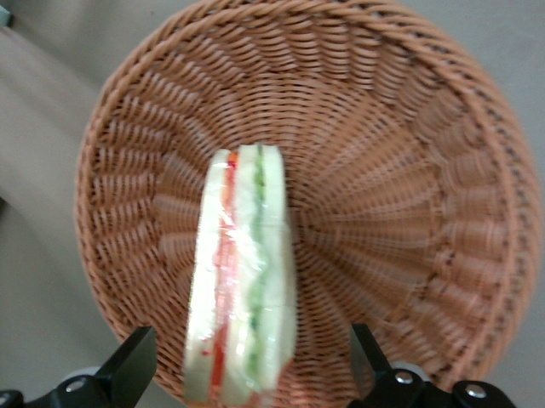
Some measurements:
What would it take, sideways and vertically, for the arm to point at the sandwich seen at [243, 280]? Left by 4 mm, up by 14 mm.
